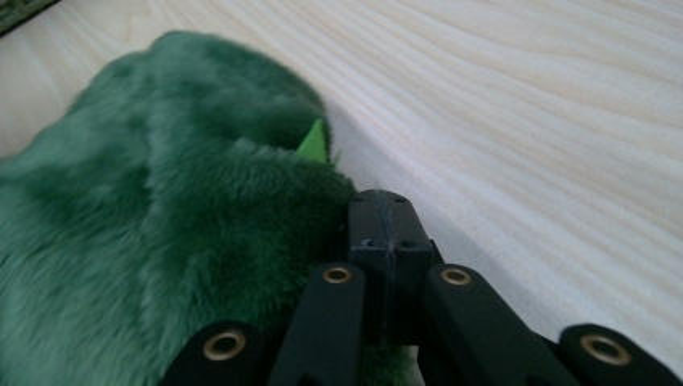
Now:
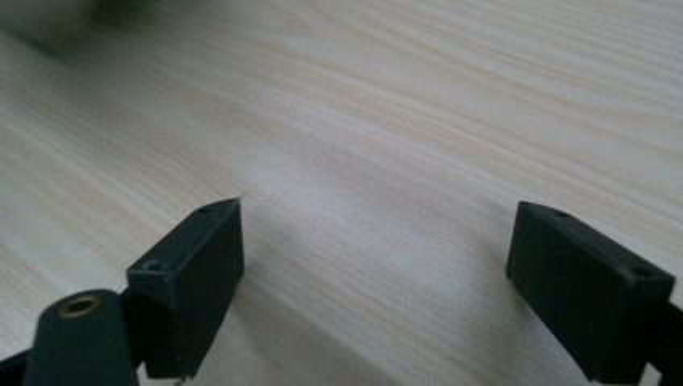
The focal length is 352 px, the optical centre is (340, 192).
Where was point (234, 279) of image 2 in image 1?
on the gripper
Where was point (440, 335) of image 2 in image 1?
out of view
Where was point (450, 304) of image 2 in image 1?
out of view
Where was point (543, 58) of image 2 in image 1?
out of view
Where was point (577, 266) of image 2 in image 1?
on the gripper
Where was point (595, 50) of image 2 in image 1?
out of view
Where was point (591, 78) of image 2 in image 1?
out of view
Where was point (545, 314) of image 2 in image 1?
on the gripper
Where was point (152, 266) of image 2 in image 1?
on the gripper
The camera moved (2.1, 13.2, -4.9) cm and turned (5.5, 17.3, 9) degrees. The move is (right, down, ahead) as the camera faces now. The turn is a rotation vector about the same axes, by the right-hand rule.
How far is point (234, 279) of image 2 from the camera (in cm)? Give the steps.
Match in image 1: it moves with the camera, so can't triangulate
Depth: about 9.1 cm
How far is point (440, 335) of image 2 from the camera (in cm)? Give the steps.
Match in image 1: out of view, so can't triangulate
Depth: about 9.5 cm
